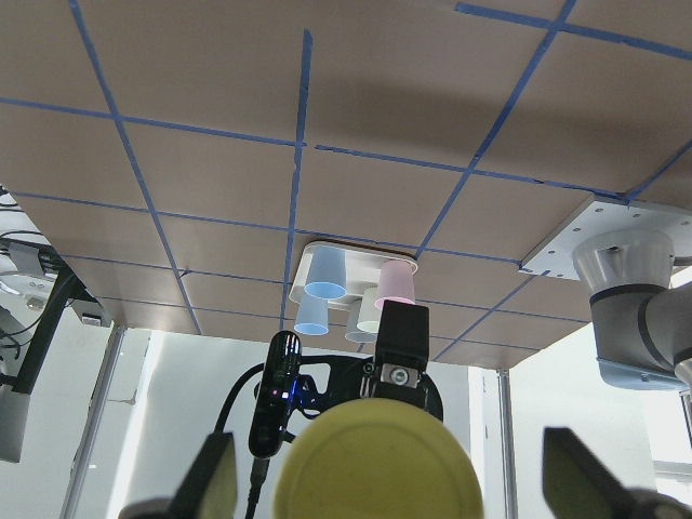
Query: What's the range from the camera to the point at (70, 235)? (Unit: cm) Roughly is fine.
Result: 97 centimetres
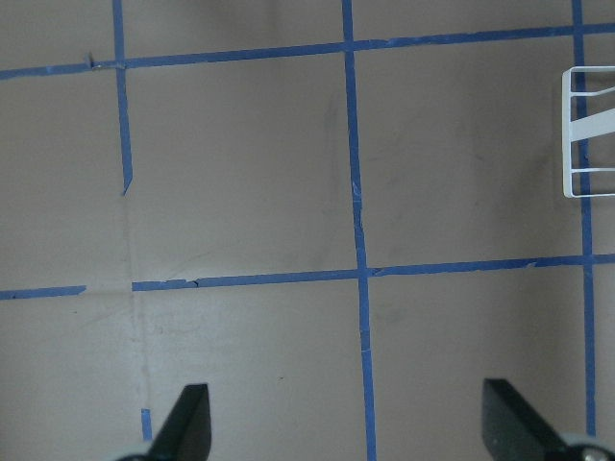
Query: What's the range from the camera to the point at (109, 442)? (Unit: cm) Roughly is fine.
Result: 50 centimetres
